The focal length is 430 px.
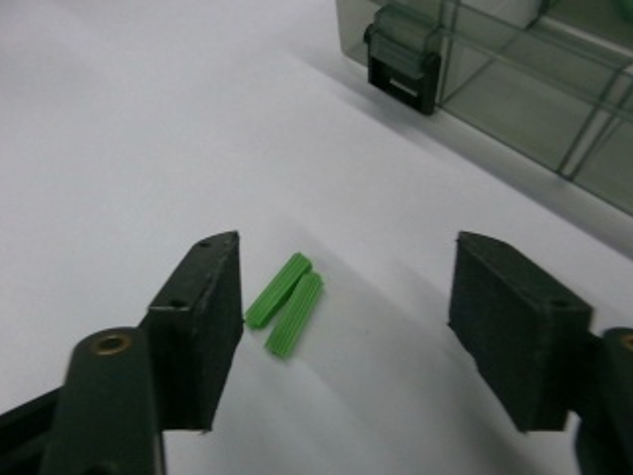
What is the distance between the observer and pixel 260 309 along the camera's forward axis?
12.0 cm

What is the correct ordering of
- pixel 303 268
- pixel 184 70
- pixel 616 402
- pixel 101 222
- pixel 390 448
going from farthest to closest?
pixel 184 70 → pixel 101 222 → pixel 303 268 → pixel 390 448 → pixel 616 402

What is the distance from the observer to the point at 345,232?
134 mm

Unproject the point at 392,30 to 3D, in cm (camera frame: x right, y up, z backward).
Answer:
(2.3, 6.4, -13.2)

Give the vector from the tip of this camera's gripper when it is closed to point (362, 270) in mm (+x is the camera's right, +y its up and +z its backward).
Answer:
(7, -3, -14)

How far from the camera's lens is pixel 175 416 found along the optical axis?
0.068 m

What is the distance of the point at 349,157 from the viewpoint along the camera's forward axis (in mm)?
148

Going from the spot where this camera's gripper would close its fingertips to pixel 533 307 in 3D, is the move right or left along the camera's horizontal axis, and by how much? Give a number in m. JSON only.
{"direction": "right", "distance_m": 0.027}

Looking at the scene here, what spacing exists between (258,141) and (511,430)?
0.389 ft

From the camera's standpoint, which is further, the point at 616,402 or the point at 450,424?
the point at 450,424

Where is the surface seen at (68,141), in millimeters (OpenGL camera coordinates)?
(-100, 39, -170)

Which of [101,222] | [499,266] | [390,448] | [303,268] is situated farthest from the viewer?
[101,222]

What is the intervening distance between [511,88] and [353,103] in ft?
0.188

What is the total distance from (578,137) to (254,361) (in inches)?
4.20

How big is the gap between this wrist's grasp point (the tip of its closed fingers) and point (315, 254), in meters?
0.020

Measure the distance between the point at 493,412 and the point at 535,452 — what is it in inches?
0.45

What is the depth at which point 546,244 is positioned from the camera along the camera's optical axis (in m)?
0.123

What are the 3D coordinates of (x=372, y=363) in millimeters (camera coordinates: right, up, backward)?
(15, -33, -114)

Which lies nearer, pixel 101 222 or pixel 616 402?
pixel 616 402

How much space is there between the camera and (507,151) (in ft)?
0.461

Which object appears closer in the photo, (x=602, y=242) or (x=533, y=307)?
(x=533, y=307)

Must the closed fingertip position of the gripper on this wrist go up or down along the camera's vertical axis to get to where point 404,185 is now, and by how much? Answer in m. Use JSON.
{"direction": "up", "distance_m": 0.023}

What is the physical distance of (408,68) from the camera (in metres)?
0.135

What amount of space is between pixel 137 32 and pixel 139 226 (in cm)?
11.1

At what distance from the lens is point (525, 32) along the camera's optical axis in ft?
0.351

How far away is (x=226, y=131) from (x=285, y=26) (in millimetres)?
62

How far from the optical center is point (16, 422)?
6.0 cm
